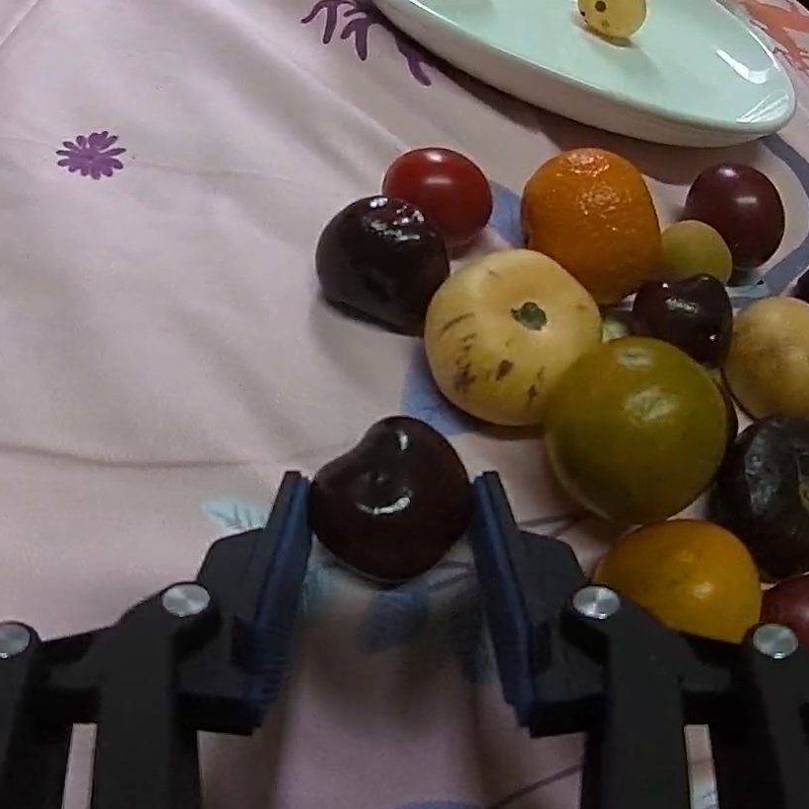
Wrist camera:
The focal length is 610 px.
> Pulling a blind down over this picture from the top, which disappears first: the dark maroon glossy round fruit near (390, 511) or the pale yellow speckled round fruit near (510, 335)? Answer in JSON.
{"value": "the pale yellow speckled round fruit"}
> If the image were flipped top to bottom before planning, on which side, right or left, would the green-yellow citrus appear? Answer in JSON.
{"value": "right"}
